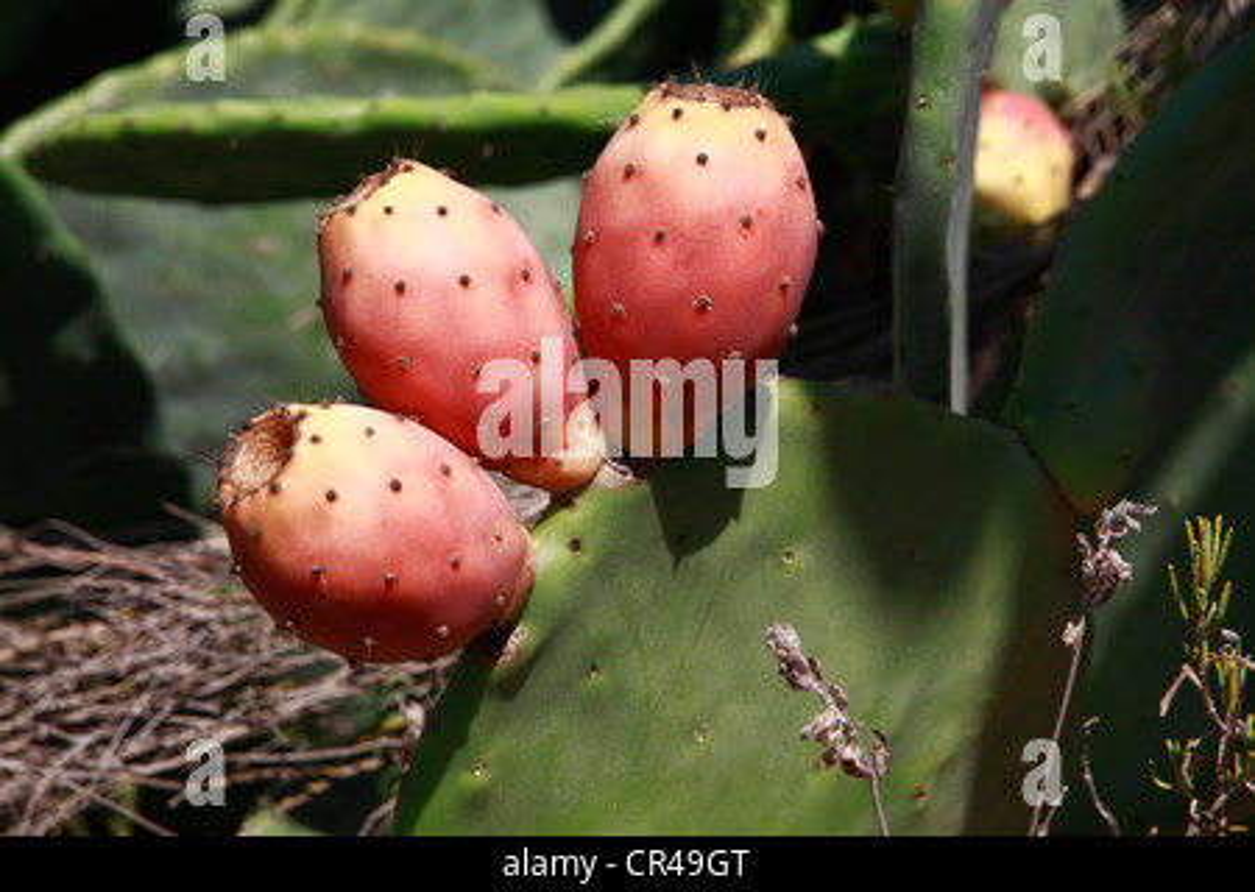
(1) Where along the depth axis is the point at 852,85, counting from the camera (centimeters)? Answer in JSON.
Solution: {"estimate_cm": 72.3}
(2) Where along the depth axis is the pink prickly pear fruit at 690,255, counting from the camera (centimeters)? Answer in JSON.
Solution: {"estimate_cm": 47.8}
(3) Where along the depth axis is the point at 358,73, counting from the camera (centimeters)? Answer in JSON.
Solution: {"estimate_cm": 84.5}
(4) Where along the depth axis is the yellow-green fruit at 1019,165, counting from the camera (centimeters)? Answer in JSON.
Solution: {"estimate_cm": 75.3}
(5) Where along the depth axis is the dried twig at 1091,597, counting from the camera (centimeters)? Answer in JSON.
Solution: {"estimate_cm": 48.0}
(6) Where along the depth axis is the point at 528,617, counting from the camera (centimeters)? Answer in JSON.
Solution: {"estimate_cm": 49.3}
